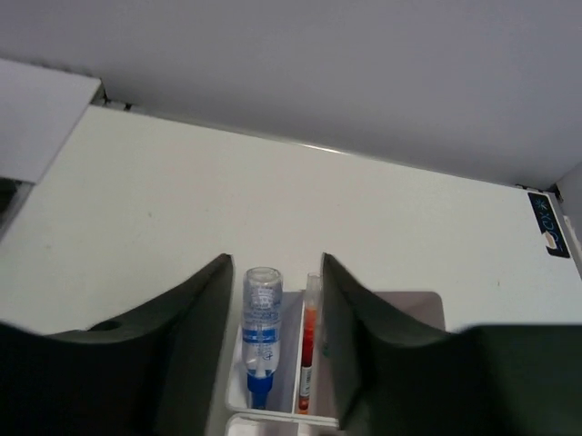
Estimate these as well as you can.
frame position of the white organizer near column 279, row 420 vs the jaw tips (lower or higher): lower
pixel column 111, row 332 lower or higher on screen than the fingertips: lower
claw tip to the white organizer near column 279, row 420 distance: 0.153 metres
